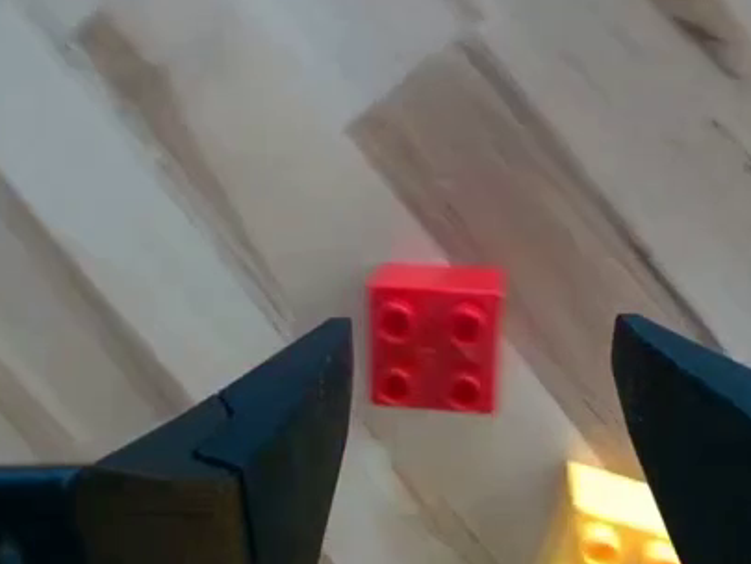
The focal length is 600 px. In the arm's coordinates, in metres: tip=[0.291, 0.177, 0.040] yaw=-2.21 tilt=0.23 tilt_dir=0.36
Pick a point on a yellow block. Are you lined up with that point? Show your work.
Yellow block: pixel (620, 516)
Spot straight below the gripper: (509, 264)
Gap right in the image ≈ 0.030 m
Gap up in the image ≈ -0.061 m
Image right, in the arm's axes = (cos(yaw), sin(yaw)) = (cos(-2.21), sin(-2.21)) = (-0.597, -0.803)
Image up, in the arm's axes = (-sin(yaw), cos(yaw)) = (0.803, -0.597)
Move = gap right × image right + gap up × image up = 0.030 × (-0.597, -0.803) + (-0.061) × (0.803, -0.597) = (-0.067, 0.012) m
Target = tip + move = (0.291, 0.177) + (-0.067, 0.012) = (0.224, 0.189) m
Length of the move = √((-0.067)² + 0.012²) = 0.068 m
Lined up (within 0.02 m)? 0.068 ≥ 0.02, so no
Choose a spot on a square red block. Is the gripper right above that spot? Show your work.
Square red block: pixel (436, 336)
Spot straight below the gripper: (509, 264)
Gap right in the image ≈ -0.016 m
Gap up in the image ≈ -0.014 m
Image right, in the arm's axes = (cos(yaw), sin(yaw)) = (cos(-2.21), sin(-2.21)) = (-0.597, -0.803)
Image up, in the arm's axes = (-sin(yaw), cos(yaw)) = (0.803, -0.597)
Move = gap right × image right + gap up × image up = -0.016 × (-0.597, -0.803) + (-0.014) × (0.803, -0.597) = (-0.002, 0.021) m
Target = tip + move = (0.291, 0.177) + (-0.002, 0.021) = (0.289, 0.198) m
Length of the move = √((-0.002)² + 0.021²) = 0.021 m
Lined up (within 0.02 m)? 0.021 ≥ 0.02, so no
